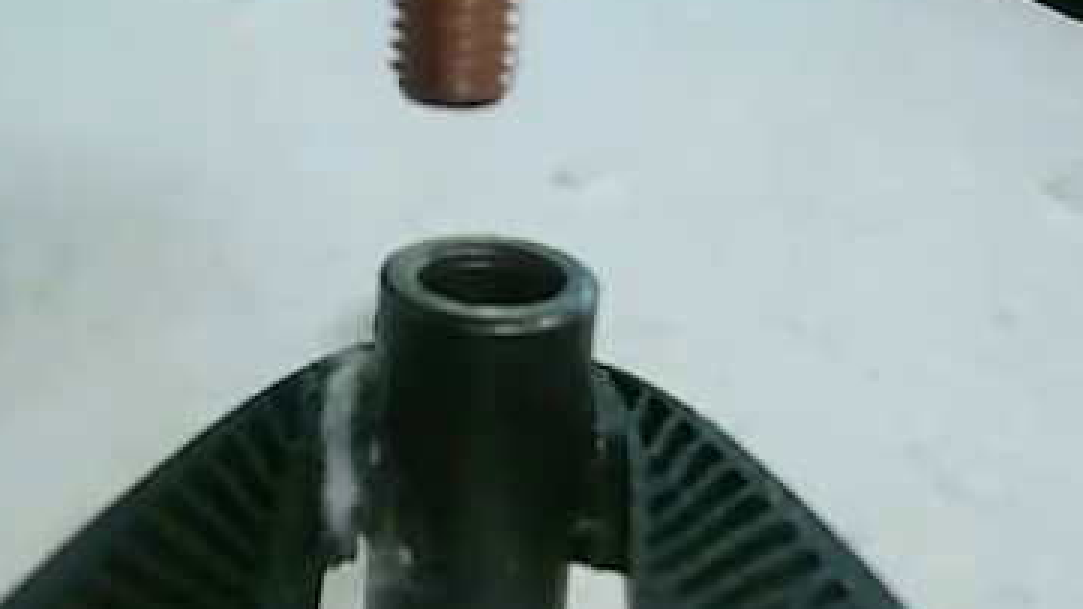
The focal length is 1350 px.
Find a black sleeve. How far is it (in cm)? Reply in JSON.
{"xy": [475, 442], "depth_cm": 11.9}
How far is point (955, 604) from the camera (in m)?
0.261
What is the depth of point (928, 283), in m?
0.339
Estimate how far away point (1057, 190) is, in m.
0.379
